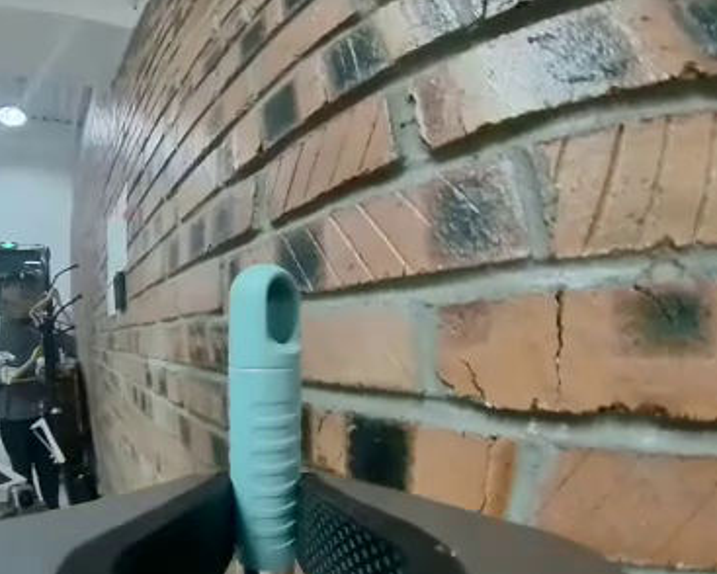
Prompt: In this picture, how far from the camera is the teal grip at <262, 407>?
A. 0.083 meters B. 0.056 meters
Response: A. 0.083 meters

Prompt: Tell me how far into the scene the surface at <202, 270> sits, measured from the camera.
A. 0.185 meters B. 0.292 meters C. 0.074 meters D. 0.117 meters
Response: B. 0.292 meters

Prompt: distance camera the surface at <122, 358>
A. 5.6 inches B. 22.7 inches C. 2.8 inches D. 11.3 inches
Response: B. 22.7 inches

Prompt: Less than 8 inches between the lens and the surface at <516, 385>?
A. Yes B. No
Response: A. Yes

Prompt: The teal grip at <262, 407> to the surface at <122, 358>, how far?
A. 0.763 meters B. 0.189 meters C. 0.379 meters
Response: A. 0.763 meters

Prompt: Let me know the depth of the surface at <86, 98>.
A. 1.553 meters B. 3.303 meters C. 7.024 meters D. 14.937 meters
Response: B. 3.303 meters

